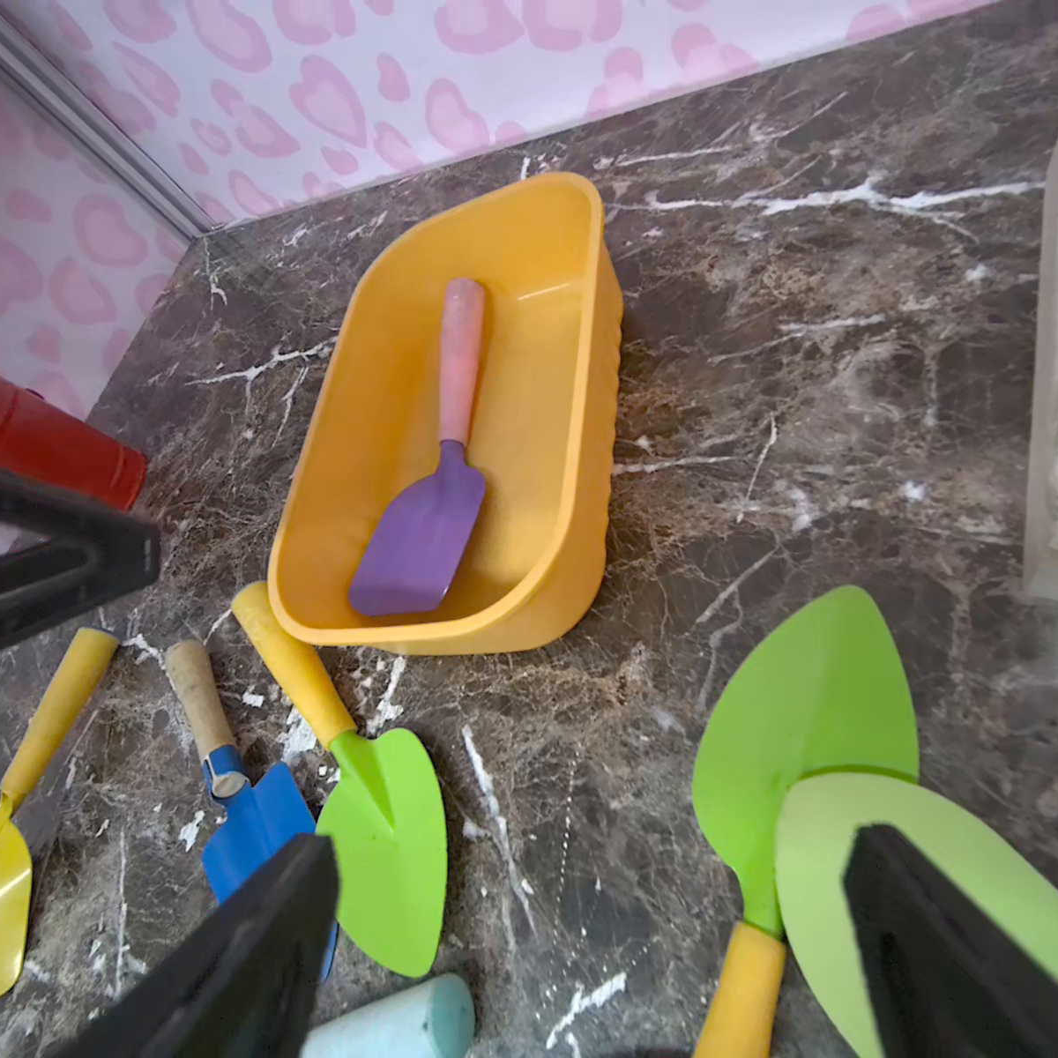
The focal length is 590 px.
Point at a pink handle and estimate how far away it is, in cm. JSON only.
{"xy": [466, 299], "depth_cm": 36.1}
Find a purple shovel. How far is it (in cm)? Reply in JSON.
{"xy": [413, 553], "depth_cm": 31.2}
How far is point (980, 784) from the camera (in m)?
0.194
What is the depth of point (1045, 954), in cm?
16.7
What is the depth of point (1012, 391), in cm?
24.1
